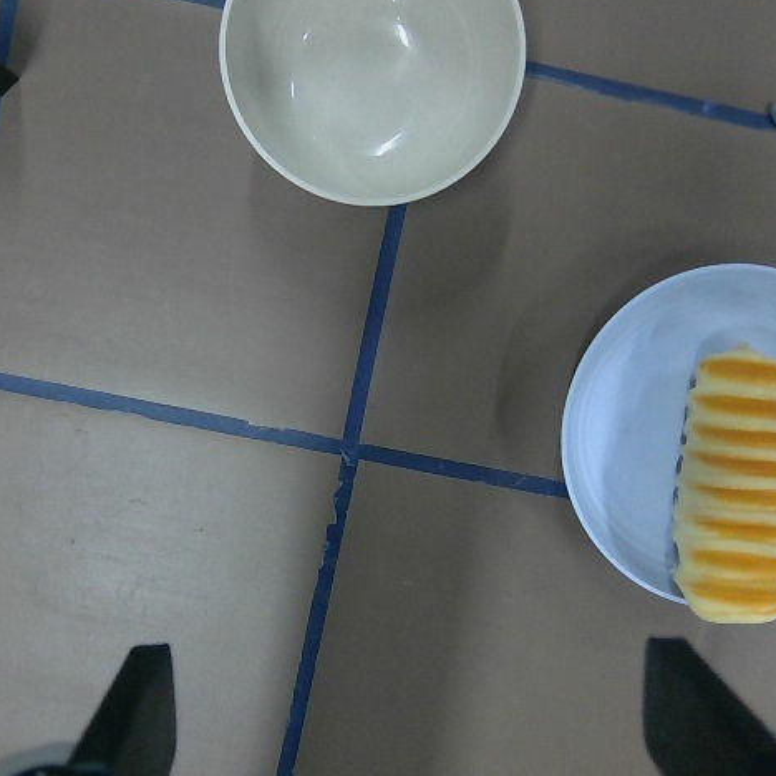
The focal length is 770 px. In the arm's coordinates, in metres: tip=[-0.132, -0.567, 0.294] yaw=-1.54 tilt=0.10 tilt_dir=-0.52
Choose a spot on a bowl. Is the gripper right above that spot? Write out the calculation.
Bowl: at (370, 88)
Going straight down, the gripper lands at: (344, 463)
Offset right in the picture ≈ 0.020 m
Offset up in the picture ≈ 0.215 m
Picture right, in the arm's axes = (cos(yaw), sin(yaw)) = (cos(-1.54), sin(-1.54)) = (0.031, -1.000)
Picture up, in the arm's axes = (-sin(yaw), cos(yaw)) = (1.000, 0.031)
Move = offset right × picture right + offset up × picture up = 0.020 × (0.031, -1.000) + 0.215 × (1.000, 0.031) = (0.216, -0.013) m
Target = tip + move = (-0.132, -0.567) + (0.216, -0.013) = (0.084, -0.580) m
Length of the move = √(0.216² + (-0.013)²) = 0.216 m
Lined up (within 0.02 m)? 0.216 ≥ 0.02, so no
